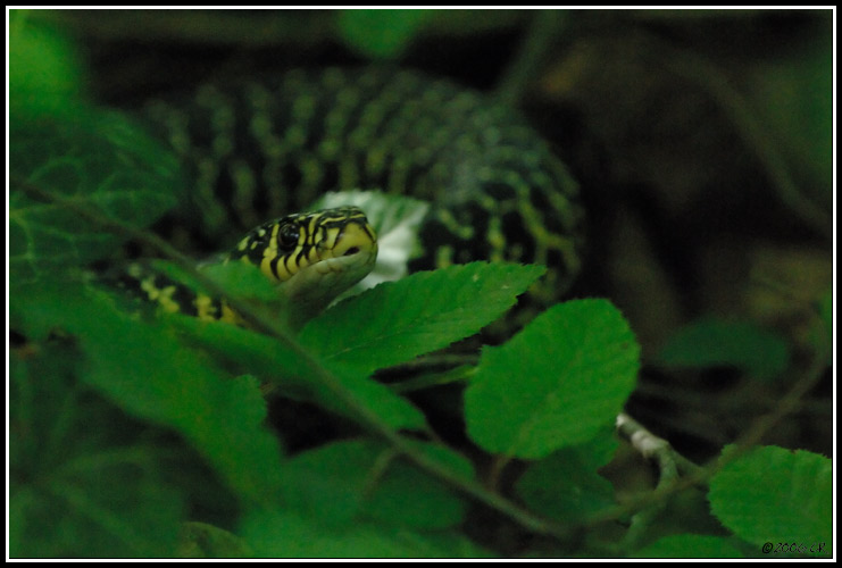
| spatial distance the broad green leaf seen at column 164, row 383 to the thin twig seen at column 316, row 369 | 0.045 metres |
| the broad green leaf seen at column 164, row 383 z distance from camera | 0.329 metres |
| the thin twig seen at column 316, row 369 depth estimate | 0.350 metres |
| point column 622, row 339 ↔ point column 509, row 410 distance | 0.044 metres |
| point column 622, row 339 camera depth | 0.384 metres |
